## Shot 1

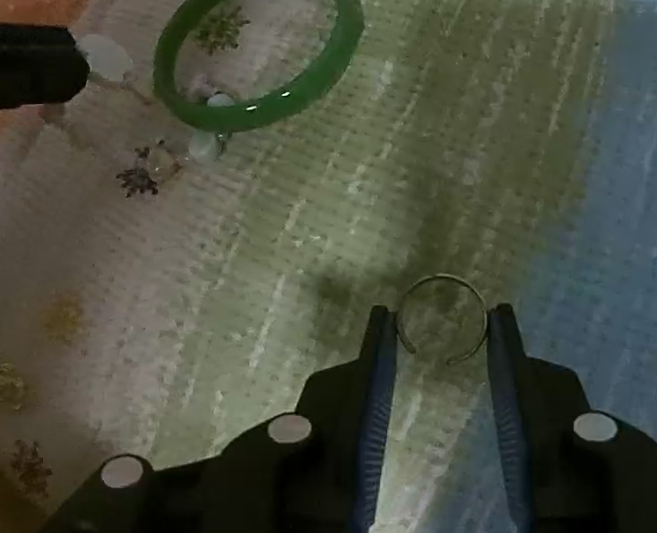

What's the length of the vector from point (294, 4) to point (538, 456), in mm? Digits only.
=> 165
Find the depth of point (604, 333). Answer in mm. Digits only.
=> 128
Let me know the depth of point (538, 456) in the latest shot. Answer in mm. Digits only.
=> 73
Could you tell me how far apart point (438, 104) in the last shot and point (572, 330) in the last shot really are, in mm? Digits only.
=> 76
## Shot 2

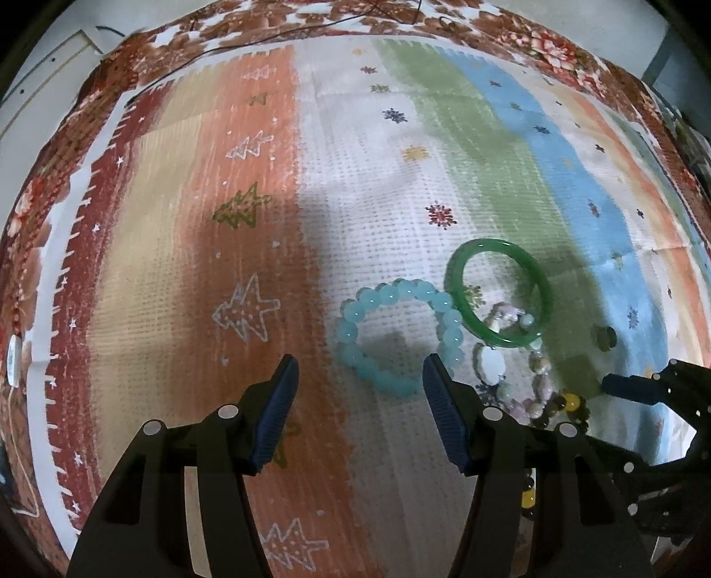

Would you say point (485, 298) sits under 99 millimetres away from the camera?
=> nope
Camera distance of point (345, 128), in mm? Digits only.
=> 199
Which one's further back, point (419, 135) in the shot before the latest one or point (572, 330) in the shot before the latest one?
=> point (419, 135) in the shot before the latest one
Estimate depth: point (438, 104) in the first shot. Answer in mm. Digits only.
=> 155
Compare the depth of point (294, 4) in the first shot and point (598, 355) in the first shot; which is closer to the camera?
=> point (598, 355) in the first shot
